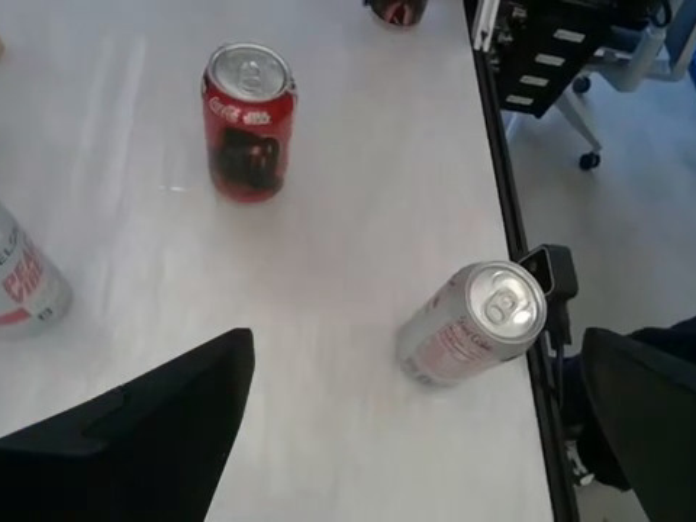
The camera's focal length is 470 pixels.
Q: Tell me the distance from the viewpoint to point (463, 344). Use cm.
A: 28.8cm
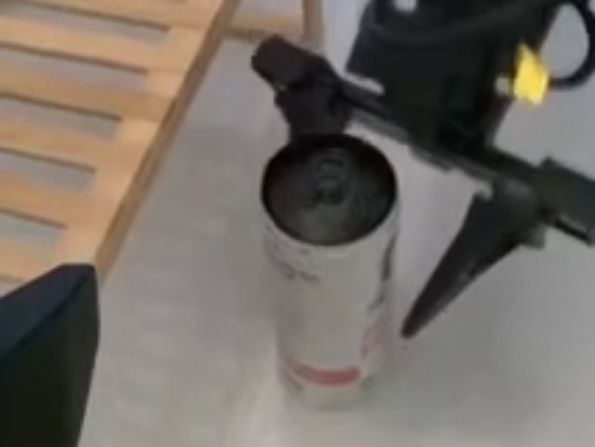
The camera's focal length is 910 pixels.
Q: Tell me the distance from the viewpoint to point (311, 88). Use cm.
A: 42.2cm
